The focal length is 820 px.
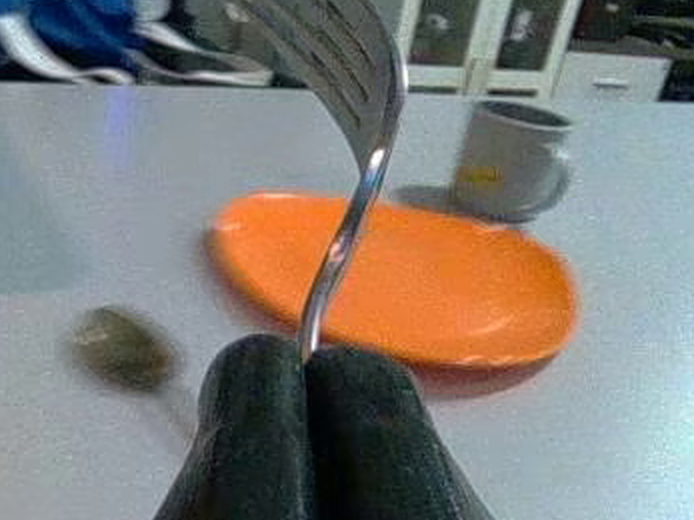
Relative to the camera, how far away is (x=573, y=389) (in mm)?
438

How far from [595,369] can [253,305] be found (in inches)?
7.49

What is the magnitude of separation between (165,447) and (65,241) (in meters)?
0.207

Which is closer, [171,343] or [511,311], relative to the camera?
[171,343]

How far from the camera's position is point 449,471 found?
7.4 cm

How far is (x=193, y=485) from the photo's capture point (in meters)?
0.068

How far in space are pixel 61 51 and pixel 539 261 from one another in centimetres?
64.4

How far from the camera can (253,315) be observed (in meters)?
0.436

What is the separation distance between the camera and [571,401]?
16.81 inches

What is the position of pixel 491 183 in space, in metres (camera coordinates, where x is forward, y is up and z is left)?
(0.660, 0.058, -0.109)

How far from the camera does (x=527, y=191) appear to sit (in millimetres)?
663

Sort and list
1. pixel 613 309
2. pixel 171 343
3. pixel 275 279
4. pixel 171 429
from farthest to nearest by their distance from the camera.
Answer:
1. pixel 613 309
2. pixel 275 279
3. pixel 171 343
4. pixel 171 429

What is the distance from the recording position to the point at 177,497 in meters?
0.068

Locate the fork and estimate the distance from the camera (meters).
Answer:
[339,85], 0.133 meters

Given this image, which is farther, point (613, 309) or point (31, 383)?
point (613, 309)

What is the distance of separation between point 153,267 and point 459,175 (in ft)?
0.957

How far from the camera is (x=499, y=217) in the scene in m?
0.674

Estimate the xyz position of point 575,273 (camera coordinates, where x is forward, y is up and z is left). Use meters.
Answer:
(0.588, -0.011, -0.155)
